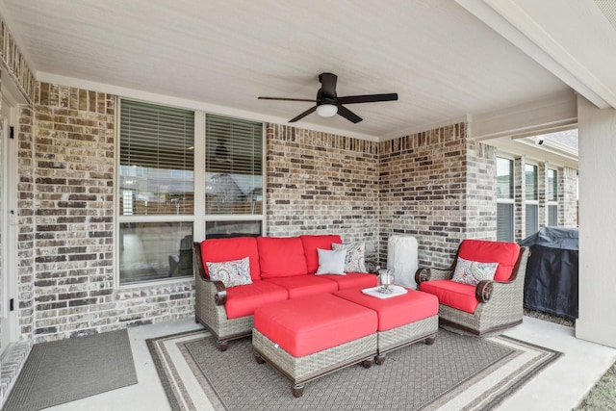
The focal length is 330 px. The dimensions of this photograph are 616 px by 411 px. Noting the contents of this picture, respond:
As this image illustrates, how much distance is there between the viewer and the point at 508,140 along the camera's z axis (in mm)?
5281

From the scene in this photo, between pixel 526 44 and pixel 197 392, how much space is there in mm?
3271

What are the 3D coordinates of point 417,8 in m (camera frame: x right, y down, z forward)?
(0.73, -1.33, 2.24)

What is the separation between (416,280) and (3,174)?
14.4ft

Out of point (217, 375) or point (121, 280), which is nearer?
point (217, 375)

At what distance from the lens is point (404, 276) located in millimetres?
5039

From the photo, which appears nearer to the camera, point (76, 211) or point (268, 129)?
point (76, 211)

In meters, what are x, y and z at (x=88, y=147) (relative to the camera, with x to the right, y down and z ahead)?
(-2.35, -0.62, 3.55)

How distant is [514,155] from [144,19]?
19.8 ft

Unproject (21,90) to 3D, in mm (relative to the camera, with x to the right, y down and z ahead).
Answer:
(-2441, -977, 2838)

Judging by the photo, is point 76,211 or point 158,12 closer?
point 158,12

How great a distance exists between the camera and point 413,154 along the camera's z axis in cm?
543

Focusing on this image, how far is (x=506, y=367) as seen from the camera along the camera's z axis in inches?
110

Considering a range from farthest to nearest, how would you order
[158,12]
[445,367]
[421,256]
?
[421,256] → [445,367] → [158,12]

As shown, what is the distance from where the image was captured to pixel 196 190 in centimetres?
427

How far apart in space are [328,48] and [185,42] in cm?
119

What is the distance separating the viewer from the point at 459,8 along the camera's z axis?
7.23ft

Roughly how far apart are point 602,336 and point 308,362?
10.0 feet

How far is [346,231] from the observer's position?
562 centimetres

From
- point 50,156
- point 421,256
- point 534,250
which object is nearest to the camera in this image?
point 50,156

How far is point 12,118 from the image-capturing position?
3121 mm

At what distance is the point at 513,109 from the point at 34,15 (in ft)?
16.3

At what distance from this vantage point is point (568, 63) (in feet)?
7.77
